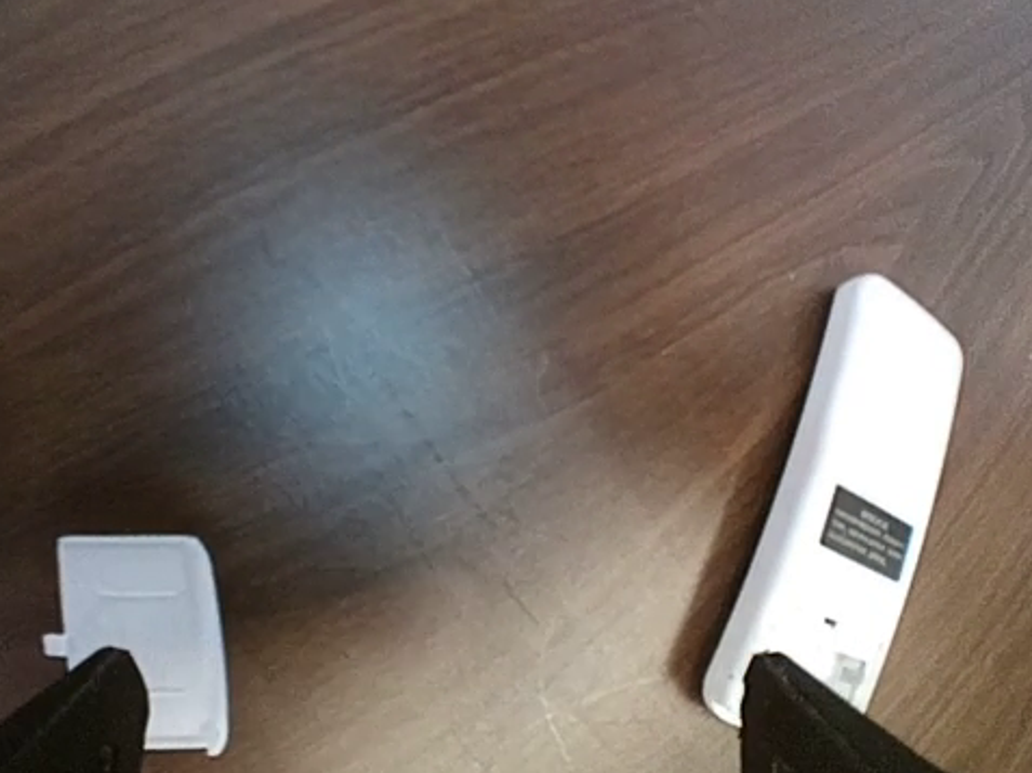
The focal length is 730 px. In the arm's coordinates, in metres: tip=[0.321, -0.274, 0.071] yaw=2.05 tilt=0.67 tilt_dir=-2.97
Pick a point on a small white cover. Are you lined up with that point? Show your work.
Small white cover: at (139, 596)
Going straight down, the gripper lands at: (372, 619)
Offset right in the image ≈ -0.052 m
Offset up in the image ≈ 0.004 m
Image right, in the arm's axes = (cos(yaw), sin(yaw)) = (cos(2.05), sin(2.05)) = (-0.461, 0.887)
Image up, in the arm's axes = (-sin(yaw), cos(yaw)) = (-0.887, -0.461)
Move = offset right · image right + offset up · image up = -0.052 · (-0.461, 0.887) + 0.004 · (-0.887, -0.461) = (0.020, -0.048) m
Target = tip + move = (0.321, -0.274) + (0.020, -0.048) = (0.341, -0.322) m
Distance to move = √(0.020² + (-0.048)²) = 0.052 m
Lined up (within 0.02 m)? 0.052 ≥ 0.02, so no
